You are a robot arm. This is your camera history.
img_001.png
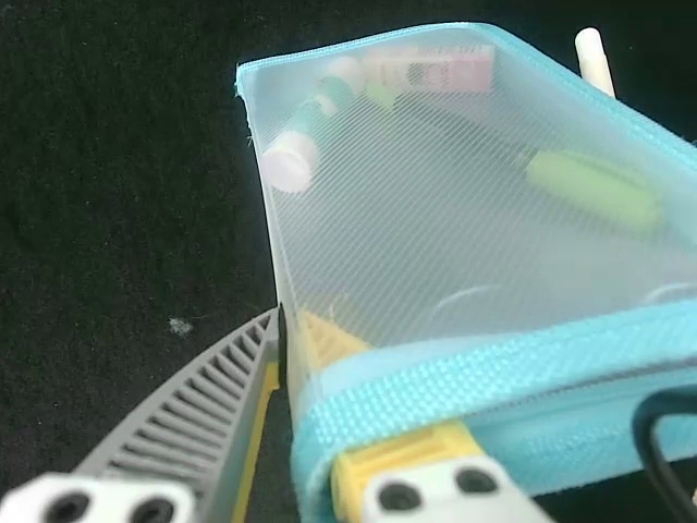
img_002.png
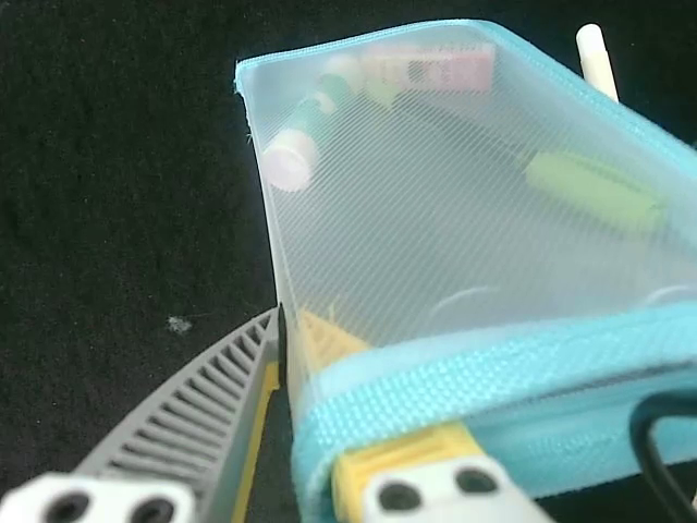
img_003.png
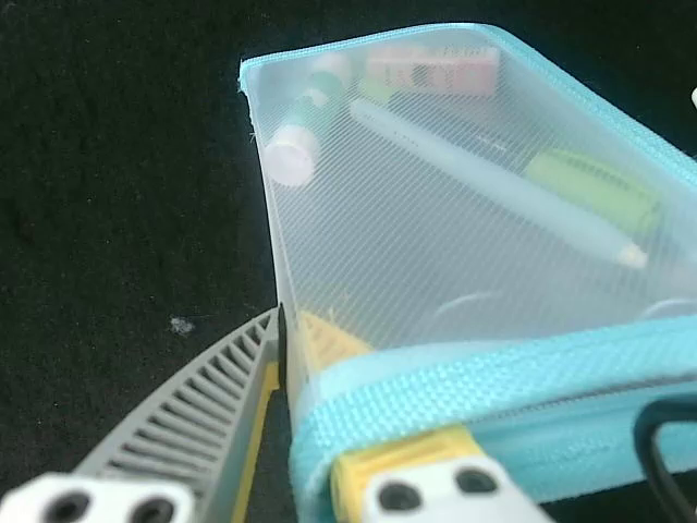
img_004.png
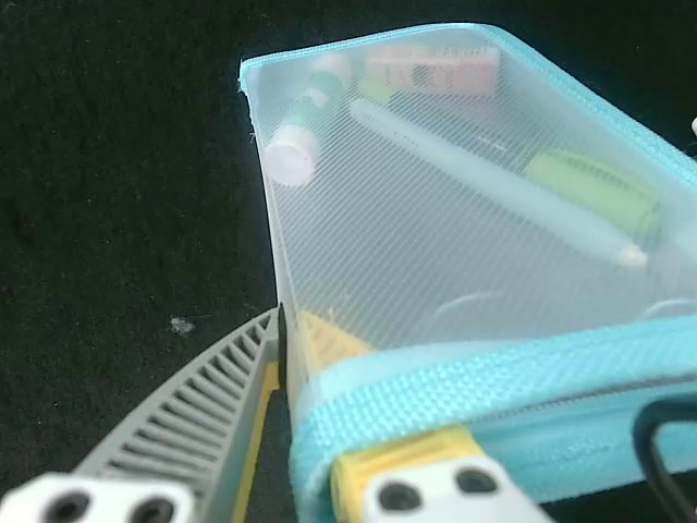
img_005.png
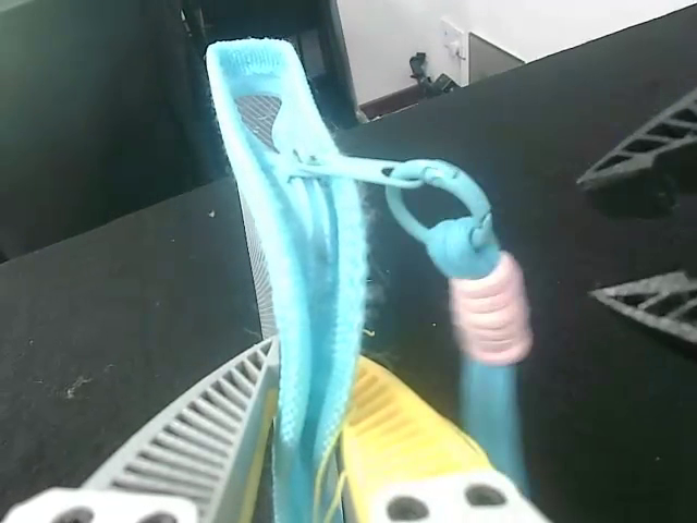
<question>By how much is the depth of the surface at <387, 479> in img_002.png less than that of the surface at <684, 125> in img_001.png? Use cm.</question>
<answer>23.3 cm</answer>
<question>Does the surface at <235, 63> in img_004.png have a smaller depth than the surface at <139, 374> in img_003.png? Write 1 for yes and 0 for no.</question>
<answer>0</answer>
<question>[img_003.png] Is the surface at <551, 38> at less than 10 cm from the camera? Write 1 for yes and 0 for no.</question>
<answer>0</answer>
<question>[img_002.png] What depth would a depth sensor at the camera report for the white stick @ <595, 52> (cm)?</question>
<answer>about 31.4 cm</answer>
